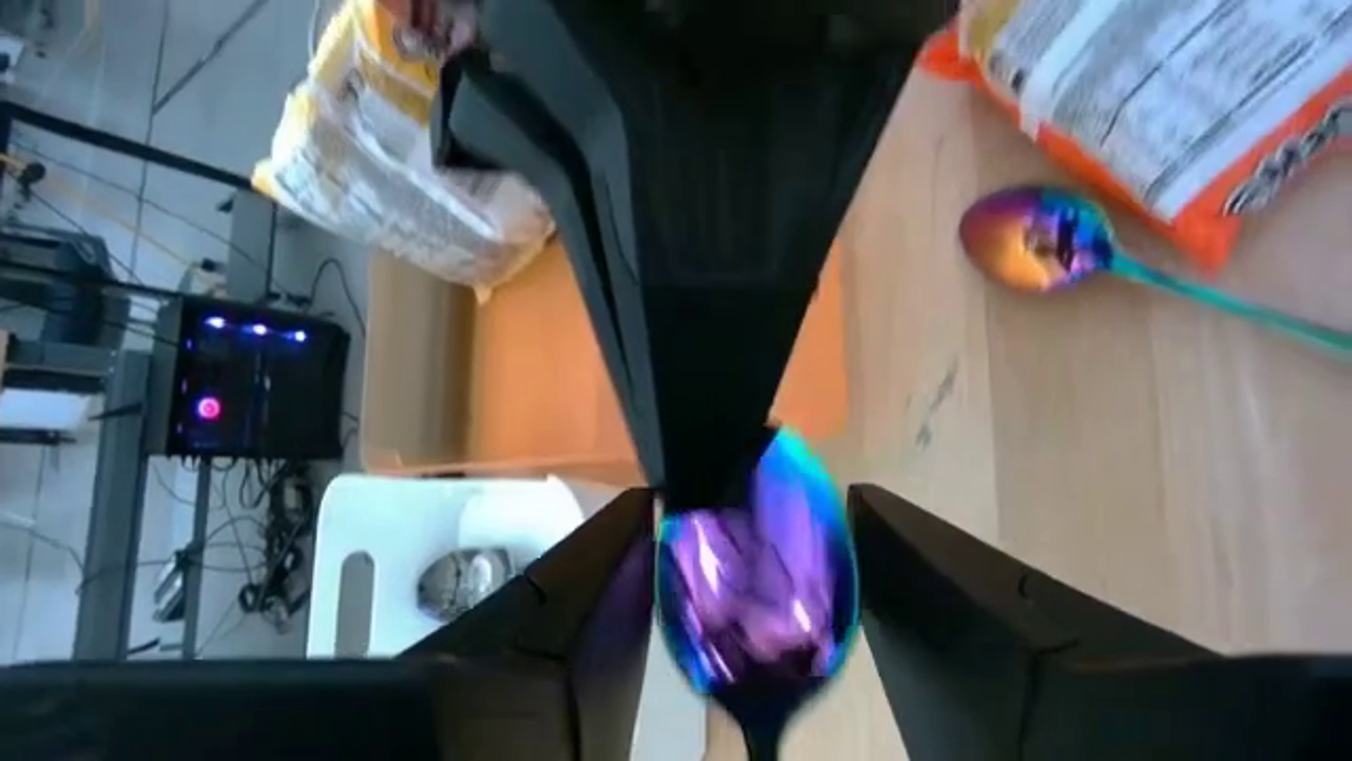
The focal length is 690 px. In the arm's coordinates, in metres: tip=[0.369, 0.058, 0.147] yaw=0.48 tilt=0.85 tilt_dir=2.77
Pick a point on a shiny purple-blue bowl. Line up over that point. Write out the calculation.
Shiny purple-blue bowl: at (755, 576)
Spot straight below the gripper: (744, 506)
Offset right in the image ≈ 0.005 m
Offset up in the image ≈ -0.010 m
Image right, in the arm's axes = (cos(yaw), sin(yaw)) = (cos(0.48), sin(0.48)) = (0.887, 0.462)
Image up, in the arm's axes = (-sin(yaw), cos(yaw)) = (-0.462, 0.887)
Move = offset right * image right + offset up * image up = 0.005 * (0.887, 0.462) + (-0.010) * (-0.462, 0.887) = (0.009, -0.007) m
New position = tip + move = (0.369, 0.058) + (0.009, -0.007) = (0.378, 0.051) m
Distance to move = sqrt(0.009^2 + (-0.007)^2) = 0.011 m
Lined up already (within 0.02 m)? 0.011 < 0.02, so yes
